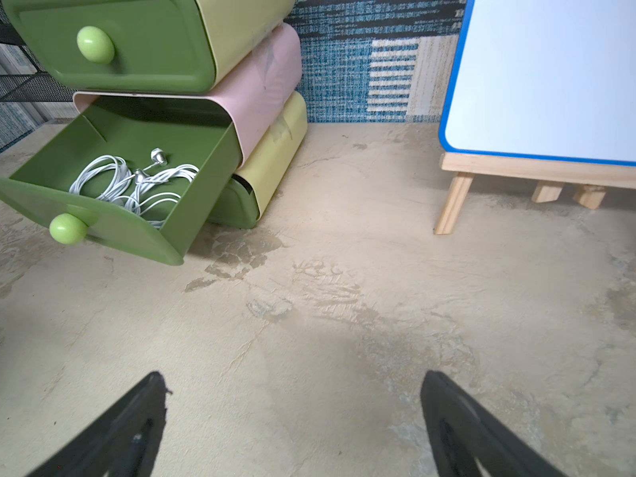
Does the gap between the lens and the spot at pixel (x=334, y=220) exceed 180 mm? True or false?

true

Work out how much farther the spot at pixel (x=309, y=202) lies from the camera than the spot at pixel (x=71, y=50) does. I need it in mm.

143

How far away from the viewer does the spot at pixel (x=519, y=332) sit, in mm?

245

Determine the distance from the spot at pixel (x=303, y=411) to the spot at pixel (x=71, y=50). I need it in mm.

350

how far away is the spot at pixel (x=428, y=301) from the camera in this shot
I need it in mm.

265

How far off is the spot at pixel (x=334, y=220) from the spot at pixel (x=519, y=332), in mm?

202

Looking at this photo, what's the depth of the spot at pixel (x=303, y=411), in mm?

211

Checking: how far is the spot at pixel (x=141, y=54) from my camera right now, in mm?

208

